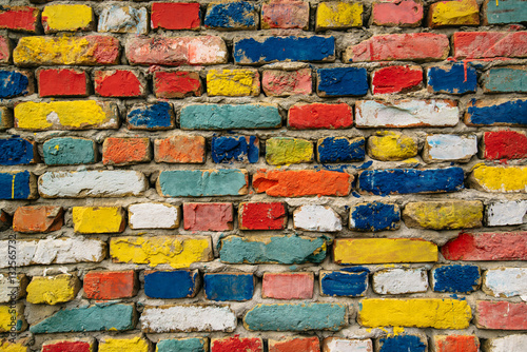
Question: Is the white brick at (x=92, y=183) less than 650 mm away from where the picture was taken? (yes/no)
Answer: No.

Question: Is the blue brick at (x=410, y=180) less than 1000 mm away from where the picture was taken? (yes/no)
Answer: Yes.

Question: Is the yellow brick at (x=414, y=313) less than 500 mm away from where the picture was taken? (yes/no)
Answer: No.

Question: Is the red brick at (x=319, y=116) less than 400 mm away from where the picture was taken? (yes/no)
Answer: No.

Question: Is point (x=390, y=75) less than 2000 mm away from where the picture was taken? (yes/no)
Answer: Yes.

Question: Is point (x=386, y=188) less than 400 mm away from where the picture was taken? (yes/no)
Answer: No.

